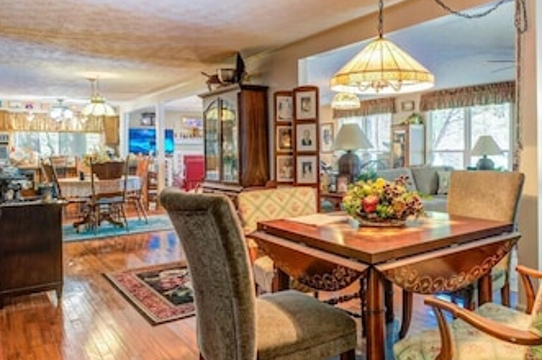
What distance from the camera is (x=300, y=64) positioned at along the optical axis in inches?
205

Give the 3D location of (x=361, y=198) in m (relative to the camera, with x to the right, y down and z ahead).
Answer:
(0.45, 0.09, 2.33)

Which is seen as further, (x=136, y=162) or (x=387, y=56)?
(x=136, y=162)

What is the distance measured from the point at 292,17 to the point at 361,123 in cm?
628

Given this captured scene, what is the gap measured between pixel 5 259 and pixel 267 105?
3014 millimetres

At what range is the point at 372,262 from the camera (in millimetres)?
1758

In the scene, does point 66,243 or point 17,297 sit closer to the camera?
point 17,297

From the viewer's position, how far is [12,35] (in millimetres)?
5321

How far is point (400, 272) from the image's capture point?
5.87ft

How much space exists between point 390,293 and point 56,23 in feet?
13.2

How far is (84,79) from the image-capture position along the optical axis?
8290 millimetres

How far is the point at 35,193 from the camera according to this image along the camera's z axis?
4.63 meters

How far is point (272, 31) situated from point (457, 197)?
8.91 feet

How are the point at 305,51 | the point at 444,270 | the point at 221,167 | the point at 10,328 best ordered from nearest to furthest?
the point at 444,270, the point at 10,328, the point at 305,51, the point at 221,167

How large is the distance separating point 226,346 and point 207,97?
17.3 feet

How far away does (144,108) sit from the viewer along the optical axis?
38.1ft

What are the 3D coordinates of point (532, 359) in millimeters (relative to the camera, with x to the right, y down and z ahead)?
(761, 526, 1291)

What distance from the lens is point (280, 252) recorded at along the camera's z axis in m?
2.32

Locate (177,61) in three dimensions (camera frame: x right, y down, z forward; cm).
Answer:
(-115, -156, 656)

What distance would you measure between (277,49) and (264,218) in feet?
10.4

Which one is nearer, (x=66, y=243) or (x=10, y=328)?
(x=10, y=328)

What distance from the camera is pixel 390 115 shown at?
9.25 metres

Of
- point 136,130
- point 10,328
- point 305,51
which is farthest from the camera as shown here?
point 136,130
